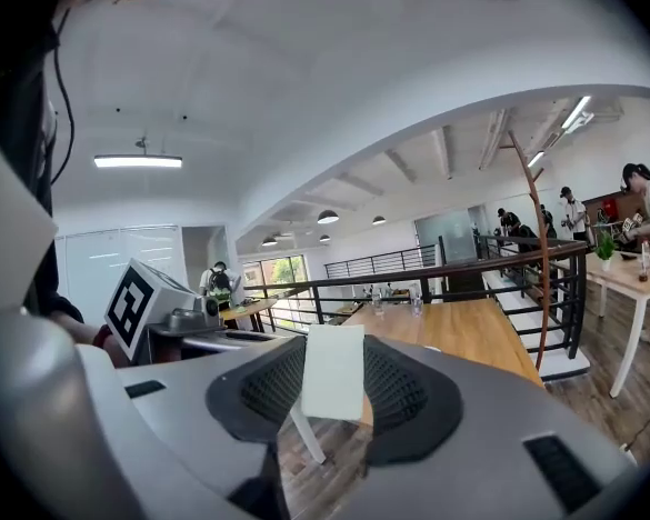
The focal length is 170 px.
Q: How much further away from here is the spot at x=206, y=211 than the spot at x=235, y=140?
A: approximately 1.6 feet
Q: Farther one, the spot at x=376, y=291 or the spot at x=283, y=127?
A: the spot at x=283, y=127
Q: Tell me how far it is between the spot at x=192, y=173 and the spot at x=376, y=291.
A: approximately 12.0 feet
